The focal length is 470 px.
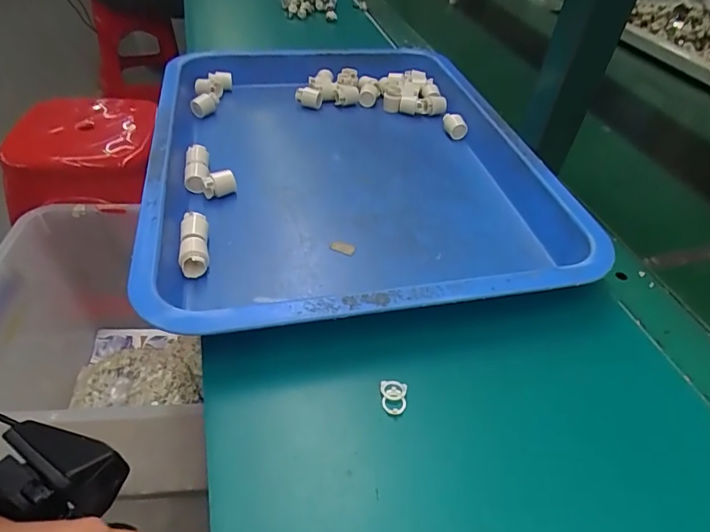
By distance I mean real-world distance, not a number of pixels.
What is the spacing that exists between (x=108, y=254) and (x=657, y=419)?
1.15 meters

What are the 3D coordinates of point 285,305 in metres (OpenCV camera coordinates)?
(-0.043, 0.024, 0.290)

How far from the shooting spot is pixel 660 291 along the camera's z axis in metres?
0.37

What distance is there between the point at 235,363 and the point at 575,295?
258 mm

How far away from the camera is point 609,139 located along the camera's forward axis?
58.8cm

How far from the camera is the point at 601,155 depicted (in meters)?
0.61

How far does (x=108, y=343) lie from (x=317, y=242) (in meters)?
0.98

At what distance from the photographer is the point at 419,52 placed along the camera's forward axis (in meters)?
0.63

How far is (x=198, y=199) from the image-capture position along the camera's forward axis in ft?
1.39

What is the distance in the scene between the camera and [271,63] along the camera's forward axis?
1.992ft

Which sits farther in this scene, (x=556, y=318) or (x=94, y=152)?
(x=94, y=152)

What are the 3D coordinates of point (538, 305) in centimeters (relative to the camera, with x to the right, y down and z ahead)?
(13.9, 3.0, 35.6)

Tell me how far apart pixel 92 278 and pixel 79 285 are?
0.03m

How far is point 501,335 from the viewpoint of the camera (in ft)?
1.12

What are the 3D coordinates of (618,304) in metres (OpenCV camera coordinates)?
(0.200, 0.029, 0.358)

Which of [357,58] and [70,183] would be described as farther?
[70,183]

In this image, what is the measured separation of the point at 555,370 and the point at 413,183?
0.23 meters

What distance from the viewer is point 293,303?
289 millimetres

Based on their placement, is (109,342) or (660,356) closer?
(660,356)

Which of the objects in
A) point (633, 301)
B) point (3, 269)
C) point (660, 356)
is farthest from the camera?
point (3, 269)

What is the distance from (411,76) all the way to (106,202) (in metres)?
0.71

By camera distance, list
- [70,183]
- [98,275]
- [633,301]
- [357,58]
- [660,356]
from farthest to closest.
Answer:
1. [98,275]
2. [70,183]
3. [357,58]
4. [633,301]
5. [660,356]

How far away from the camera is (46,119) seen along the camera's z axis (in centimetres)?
108.4
